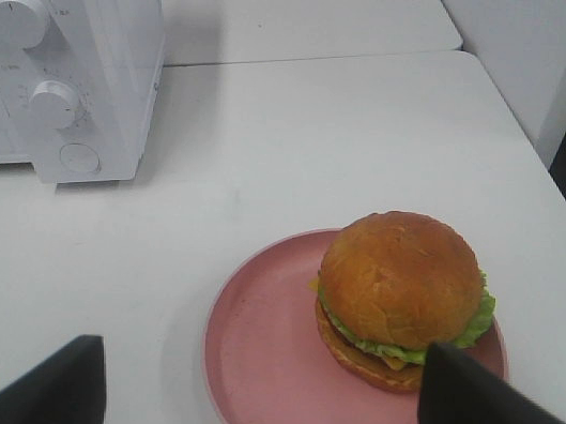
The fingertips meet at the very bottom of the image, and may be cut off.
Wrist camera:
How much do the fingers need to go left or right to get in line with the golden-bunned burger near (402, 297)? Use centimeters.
For the golden-bunned burger near (402, 297): 7.5 cm right.
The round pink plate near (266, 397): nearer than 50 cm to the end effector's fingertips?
Yes
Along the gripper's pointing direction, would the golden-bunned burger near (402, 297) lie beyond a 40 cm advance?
No
